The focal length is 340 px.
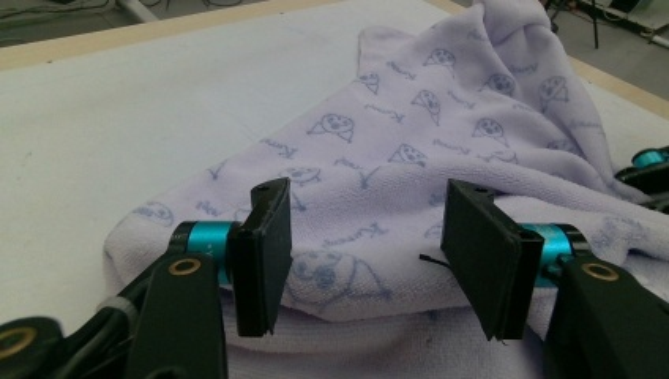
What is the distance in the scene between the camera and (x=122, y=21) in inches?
61.80

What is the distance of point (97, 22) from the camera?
1529mm

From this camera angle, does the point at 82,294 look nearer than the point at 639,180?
Yes

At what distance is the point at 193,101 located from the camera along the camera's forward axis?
23.2cm

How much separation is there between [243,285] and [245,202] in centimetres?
9.0

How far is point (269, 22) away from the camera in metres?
0.328

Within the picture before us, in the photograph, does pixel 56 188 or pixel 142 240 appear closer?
pixel 142 240

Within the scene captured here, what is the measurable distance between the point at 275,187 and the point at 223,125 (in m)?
0.144

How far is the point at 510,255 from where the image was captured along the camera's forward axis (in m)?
0.069

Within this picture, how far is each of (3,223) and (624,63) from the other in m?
2.757

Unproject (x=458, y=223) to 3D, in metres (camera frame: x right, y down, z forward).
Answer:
(0.034, 0.009, 0.094)

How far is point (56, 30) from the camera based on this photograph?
144.4 centimetres

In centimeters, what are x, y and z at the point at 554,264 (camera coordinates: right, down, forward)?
(4.8, 1.7, 7.5)

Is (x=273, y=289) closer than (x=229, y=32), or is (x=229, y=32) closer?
(x=273, y=289)

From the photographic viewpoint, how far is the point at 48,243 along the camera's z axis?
0.495ft

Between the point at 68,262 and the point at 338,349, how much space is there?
12.1 cm

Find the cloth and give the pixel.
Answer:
[411,158]

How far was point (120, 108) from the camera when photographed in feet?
0.713
